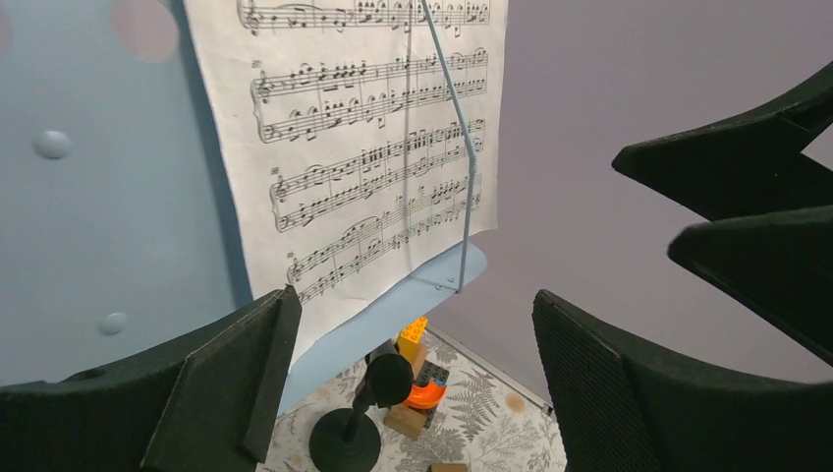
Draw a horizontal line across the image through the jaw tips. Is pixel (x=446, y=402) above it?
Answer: No.
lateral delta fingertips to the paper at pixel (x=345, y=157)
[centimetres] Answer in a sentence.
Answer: To be in line with the paper at pixel (x=345, y=157), the fingertips should slide 3.5 cm left.
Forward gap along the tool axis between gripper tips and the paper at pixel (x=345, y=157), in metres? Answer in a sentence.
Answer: Along the tool axis, the paper at pixel (x=345, y=157) sits beyond the tool tip by 0.086 m.
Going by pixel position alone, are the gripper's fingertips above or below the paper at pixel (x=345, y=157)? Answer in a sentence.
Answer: The gripper's fingertips appear below the paper at pixel (x=345, y=157) in the image.
